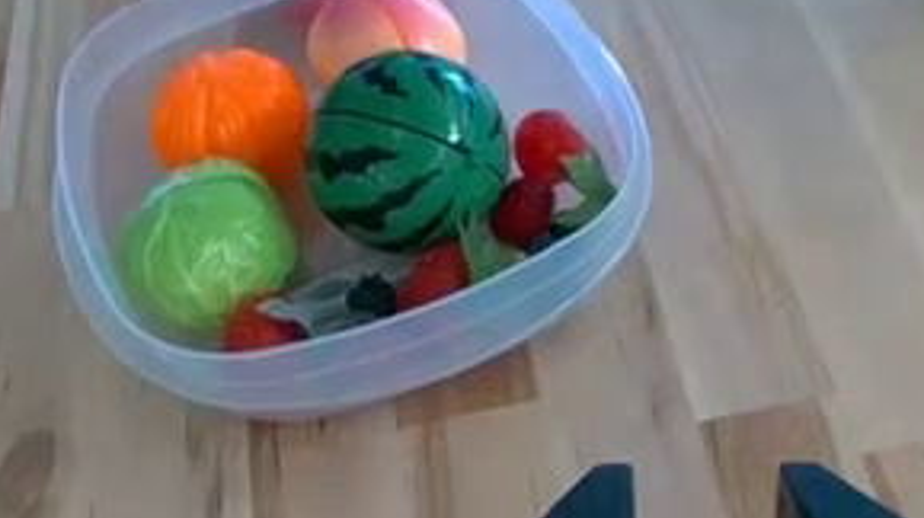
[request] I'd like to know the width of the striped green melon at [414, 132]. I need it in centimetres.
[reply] 5.5 cm.
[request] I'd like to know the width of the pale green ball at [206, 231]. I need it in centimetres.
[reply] 5.0 cm.
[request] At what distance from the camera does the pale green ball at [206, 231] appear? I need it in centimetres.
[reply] 29.5 cm.
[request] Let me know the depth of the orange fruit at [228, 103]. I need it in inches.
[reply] 12.7 in.
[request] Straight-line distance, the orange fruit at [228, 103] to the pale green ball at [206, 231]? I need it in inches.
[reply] 2.0 in.
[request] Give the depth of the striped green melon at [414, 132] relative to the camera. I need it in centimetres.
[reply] 29.1 cm.
